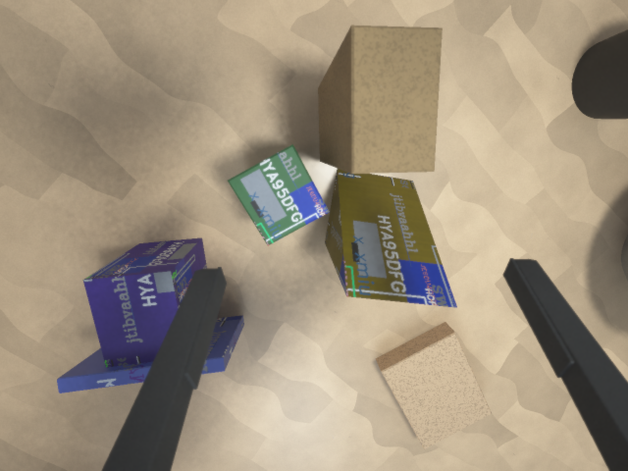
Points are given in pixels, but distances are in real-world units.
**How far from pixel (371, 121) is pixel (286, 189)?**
57 millimeters

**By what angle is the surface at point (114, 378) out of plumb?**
80°

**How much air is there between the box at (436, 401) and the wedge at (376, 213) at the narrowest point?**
73 millimeters

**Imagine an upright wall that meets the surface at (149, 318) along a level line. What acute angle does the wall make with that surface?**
90°

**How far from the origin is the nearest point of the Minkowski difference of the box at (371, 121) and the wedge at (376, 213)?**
5 millimeters

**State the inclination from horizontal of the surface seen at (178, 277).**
90°

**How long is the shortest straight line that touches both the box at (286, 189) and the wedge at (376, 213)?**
12 millimeters

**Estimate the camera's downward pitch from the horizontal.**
75°

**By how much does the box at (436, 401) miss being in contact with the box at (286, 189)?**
141 millimeters

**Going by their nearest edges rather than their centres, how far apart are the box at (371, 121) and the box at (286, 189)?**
12 millimeters

